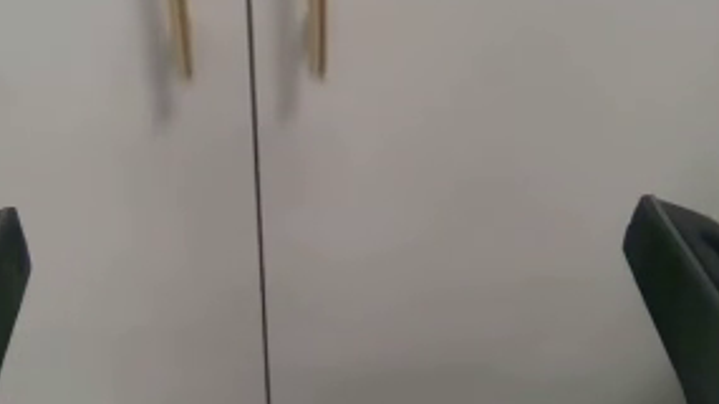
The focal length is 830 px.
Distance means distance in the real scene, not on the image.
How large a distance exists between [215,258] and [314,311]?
0.314 feet

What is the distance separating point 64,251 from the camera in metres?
0.591

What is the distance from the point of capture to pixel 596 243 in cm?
64.3

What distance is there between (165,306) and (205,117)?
177mm

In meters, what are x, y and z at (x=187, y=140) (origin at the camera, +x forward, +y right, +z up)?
(0.550, -0.116, 0.041)

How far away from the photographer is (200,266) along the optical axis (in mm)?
616

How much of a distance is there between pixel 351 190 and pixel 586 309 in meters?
0.232

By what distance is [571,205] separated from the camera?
619 mm

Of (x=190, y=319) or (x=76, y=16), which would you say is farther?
(x=190, y=319)

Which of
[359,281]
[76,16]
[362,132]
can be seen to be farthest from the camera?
[359,281]

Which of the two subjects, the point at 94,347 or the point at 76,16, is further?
the point at 94,347

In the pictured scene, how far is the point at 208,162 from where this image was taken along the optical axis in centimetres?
56.2

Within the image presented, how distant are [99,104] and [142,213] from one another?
0.297 ft

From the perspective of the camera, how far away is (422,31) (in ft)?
1.717

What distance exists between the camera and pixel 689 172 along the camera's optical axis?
24.01 inches

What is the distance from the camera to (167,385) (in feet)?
2.267

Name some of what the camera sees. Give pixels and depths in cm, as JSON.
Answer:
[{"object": "cabinet doors", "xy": [271, 107], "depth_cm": 54.3}]

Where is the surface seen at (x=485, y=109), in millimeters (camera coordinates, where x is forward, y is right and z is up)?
(561, 83, 60)
